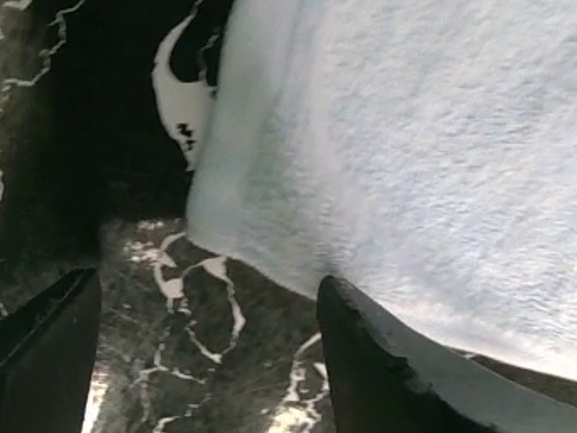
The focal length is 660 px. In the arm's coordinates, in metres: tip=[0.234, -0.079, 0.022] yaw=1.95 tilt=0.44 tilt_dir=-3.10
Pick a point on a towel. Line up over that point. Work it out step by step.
Towel: at (483, 115)
Spot straight below the gripper: (200, 263)
Error right in the picture: about 0.067 m
Error up in the picture: about 0.036 m
Picture right, in the arm's axes = (cos(yaw), sin(yaw)) = (cos(1.95), sin(1.95)) = (-0.370, 0.929)
Picture up, in the arm's axes = (-sin(yaw), cos(yaw)) = (-0.929, -0.370)
Move = error right * picture right + error up * picture up = 0.067 * (-0.370, 0.929) + 0.036 * (-0.929, -0.370) = (-0.058, 0.049) m
New position = tip + move = (0.234, -0.079) + (-0.058, 0.049) = (0.176, -0.030) m
Length of the move = sqrt((-0.058)^2 + 0.049^2) = 0.076 m
Lined up already (within 0.02 m)? 0.076 >= 0.02, so no
